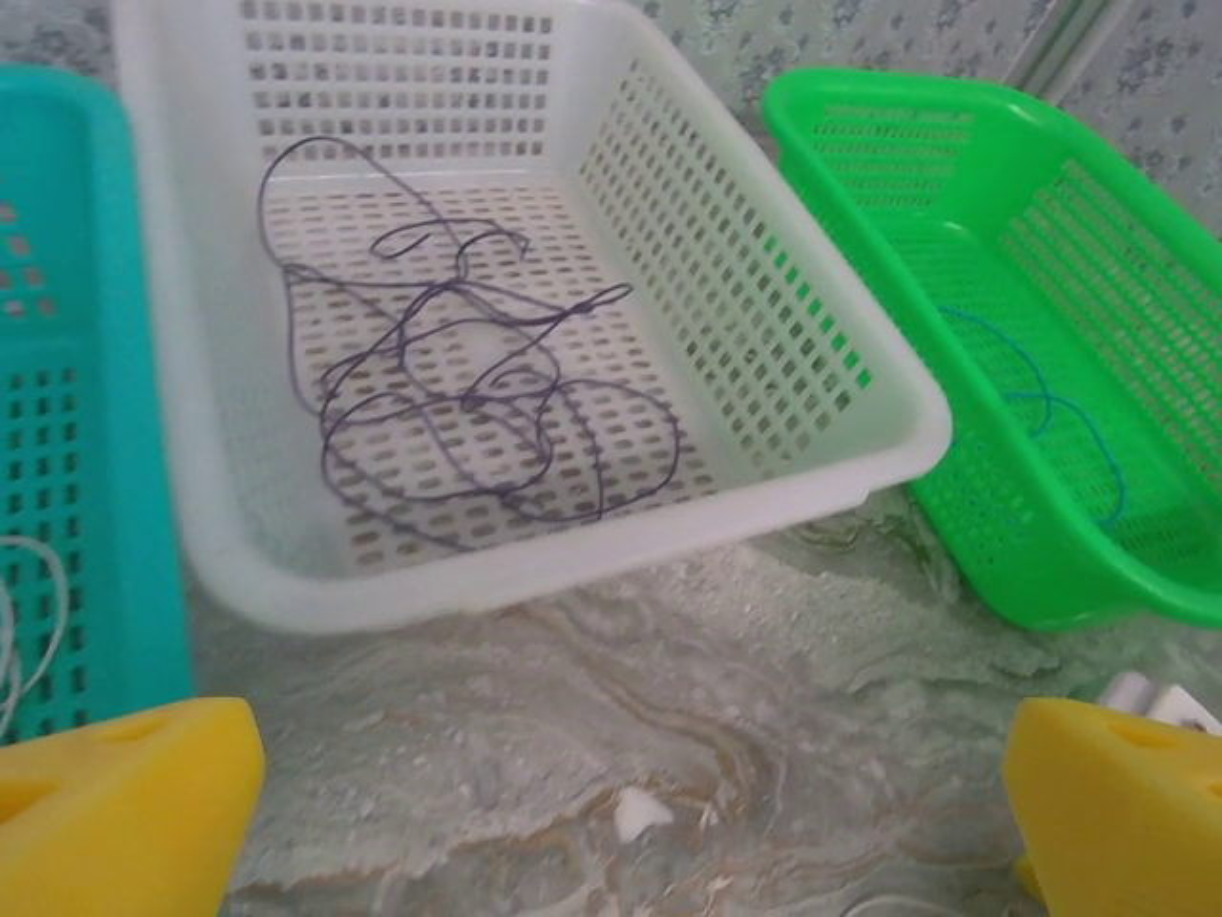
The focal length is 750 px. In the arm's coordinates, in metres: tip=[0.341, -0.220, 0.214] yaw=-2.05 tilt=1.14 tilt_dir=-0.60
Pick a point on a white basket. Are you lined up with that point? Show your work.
White basket: pixel (841, 373)
Going straight down, the gripper lands: below the picture
Offset right in the picture ≈ 0.120 m
Offset up in the picture ≈ 0.199 m
Picture right, in the arm's axes = (cos(yaw), sin(yaw)) = (cos(-2.05), sin(-2.05)) = (-0.461, -0.887)
Picture up, in the arm's axes = (-sin(yaw), cos(yaw)) = (0.887, -0.461)
Move = offset right × picture right + offset up × picture up = 0.120 × (-0.461, -0.887) + 0.199 × (0.887, -0.461) = (0.121, -0.198) m
Goal = tip + move = (0.341, -0.220) + (0.121, -0.198) = (0.462, -0.418) m
Distance to move = √(0.121² + (-0.198)²) = 0.232 m
Lined up (within 0.02 m)? 0.232 ≥ 0.02, so no
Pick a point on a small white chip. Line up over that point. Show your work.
Small white chip: pixel (636, 812)
Going straight down, the gripper lands: below the picture
Offset right in the picture ≈ 0.052 m
Offset up in the picture ≈ 0.041 m
Picture right, in the arm's axes = (cos(yaw), sin(yaw)) = (cos(-2.05), sin(-2.05)) = (-0.461, -0.887)
Picture up, in the arm's axes = (-sin(yaw), cos(yaw)) = (0.887, -0.461)
Move = offset right × picture right + offset up × picture up = 0.052 × (-0.461, -0.887) + 0.041 × (0.887, -0.461) = (0.012, -0.065) m
Goal = tip + move = (0.341, -0.220) + (0.012, -0.065) = (0.353, -0.285) m
Distance to move = √(0.012² + (-0.065)²) = 0.066 m
Lined up already (within 0.02 m)? 0.066 ≥ 0.02, so no
